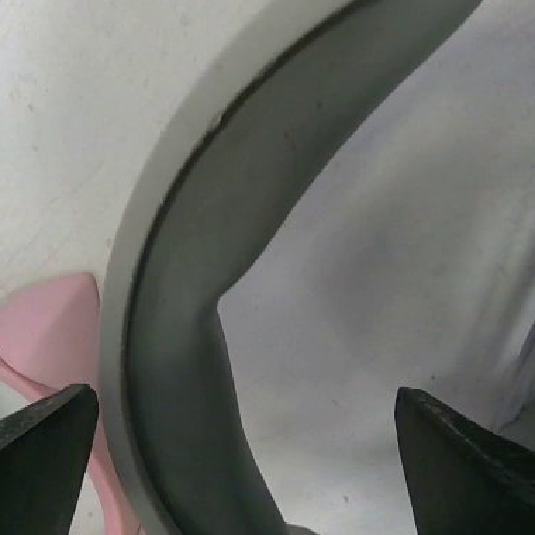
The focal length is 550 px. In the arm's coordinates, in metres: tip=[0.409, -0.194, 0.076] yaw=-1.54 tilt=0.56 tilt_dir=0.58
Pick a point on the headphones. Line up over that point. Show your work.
Headphones: at (309, 71)
Going straight down, the gripper lands at: (242, 399)
Offset right in the picture ≈ 0.024 m
Offset up in the picture ≈ 0.078 m
Picture right, in the arm's axes = (cos(yaw), sin(yaw)) = (cos(-1.54), sin(-1.54)) = (0.031, -1.000)
Picture up, in the arm's axes = (-sin(yaw), cos(yaw)) = (1.000, 0.031)
Move = offset right * picture right + offset up * picture up = 0.024 * (0.031, -1.000) + 0.078 * (1.000, 0.031) = (0.079, -0.022) m
Target = tip + move = (0.409, -0.194) + (0.079, -0.022) = (0.488, -0.216) m
Length of the move = sqrt(0.079^2 + (-0.022)^2) = 0.082 m
Lined up before moving (within 0.02 m)? 0.082 >= 0.02, so no
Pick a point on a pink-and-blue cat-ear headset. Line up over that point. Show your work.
Pink-and-blue cat-ear headset: at (37, 340)
Going straight down, the gripper lands at: (242, 399)
Offset right in the picture ≈ -0.100 m
Offset up in the picture ≈ -0.012 m (as if seen from straight overhead; perspective puts the point's pixel above the landing spot)
Picture right, in the arm's axes = (cos(yaw), sin(yaw)) = (cos(-1.54), sin(-1.54)) = (0.031, -1.000)
Picture up, in the arm's axes = (-sin(yaw), cos(yaw)) = (1.000, 0.031)
Move = offset right * picture right + offset up * picture up = -0.100 * (0.031, -1.000) + (-0.012) * (1.000, 0.031) = (-0.015, 0.100) m
Target = tip + move = (0.409, -0.194) + (-0.015, 0.100) = (0.394, -0.094) m
Length of the move = sqrt((-0.015)^2 + 0.100^2) = 0.101 m
Lined up before moving (within 0.02 m)? 0.101 >= 0.02, so no
